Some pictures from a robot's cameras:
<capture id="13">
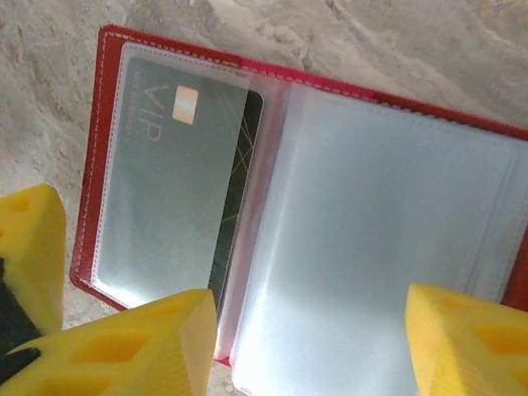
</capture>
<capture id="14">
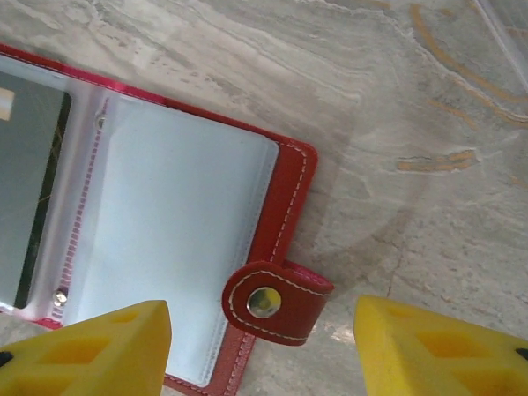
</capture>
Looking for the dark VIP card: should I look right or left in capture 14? left
